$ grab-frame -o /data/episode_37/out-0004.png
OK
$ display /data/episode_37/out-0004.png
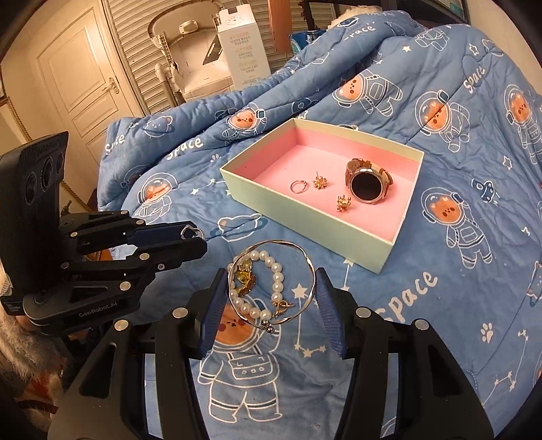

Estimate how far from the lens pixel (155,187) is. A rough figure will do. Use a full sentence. The distance between the camera and pixel (155,187) comes out to 299 millimetres.
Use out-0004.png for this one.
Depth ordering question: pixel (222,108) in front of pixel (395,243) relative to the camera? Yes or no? no
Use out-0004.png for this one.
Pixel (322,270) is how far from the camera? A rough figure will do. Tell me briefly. Pixel (322,270) lies at roughly 113 millimetres from the camera.
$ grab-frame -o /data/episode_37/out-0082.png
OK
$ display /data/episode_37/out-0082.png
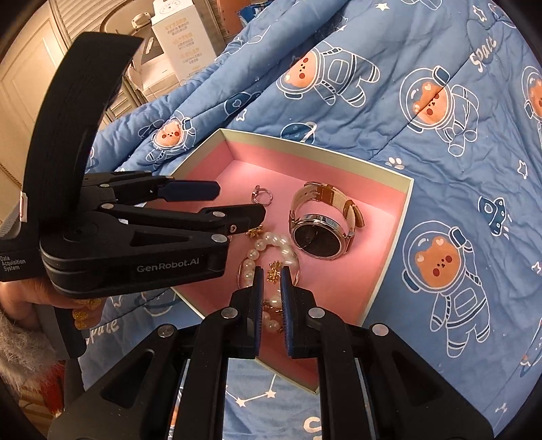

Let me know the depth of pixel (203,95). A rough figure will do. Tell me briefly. Along the camera's viewing axis, pixel (203,95) is 226 millimetres out.
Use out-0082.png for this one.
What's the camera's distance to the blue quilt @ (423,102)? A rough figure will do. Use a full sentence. From where the picture was taken, the blue quilt @ (423,102) is about 145 millimetres away.
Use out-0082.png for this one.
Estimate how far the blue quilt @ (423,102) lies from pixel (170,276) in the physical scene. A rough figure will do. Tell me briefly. Straight-line distance, pixel (170,276) to the blue quilt @ (423,102): 254 millimetres.
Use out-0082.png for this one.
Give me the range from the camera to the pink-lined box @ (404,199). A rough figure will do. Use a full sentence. Measured from the camera, the pink-lined box @ (404,199) is 120 millimetres away.
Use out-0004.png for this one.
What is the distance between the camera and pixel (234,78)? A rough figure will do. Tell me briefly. The distance between the lens and pixel (234,78) is 503 millimetres.
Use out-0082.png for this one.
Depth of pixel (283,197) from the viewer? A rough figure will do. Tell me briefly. The photo places pixel (283,197) at a depth of 197 millimetres.
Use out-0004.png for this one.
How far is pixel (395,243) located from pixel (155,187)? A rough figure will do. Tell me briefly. As the crow flies, pixel (395,243) to pixel (155,187) is 342 millimetres.
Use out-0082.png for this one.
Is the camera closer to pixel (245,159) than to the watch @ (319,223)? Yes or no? no
